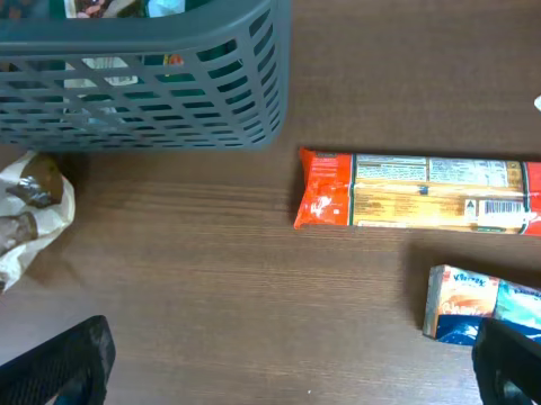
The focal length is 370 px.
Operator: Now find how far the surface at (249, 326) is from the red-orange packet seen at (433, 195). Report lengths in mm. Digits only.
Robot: 249
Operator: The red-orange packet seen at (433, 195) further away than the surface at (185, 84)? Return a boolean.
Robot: true
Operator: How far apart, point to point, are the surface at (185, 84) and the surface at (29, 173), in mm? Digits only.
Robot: 306
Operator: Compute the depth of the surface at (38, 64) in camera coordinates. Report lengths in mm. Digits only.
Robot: 236
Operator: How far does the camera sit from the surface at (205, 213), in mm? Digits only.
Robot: 453
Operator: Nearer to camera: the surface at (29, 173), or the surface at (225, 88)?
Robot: surface at (225, 88)
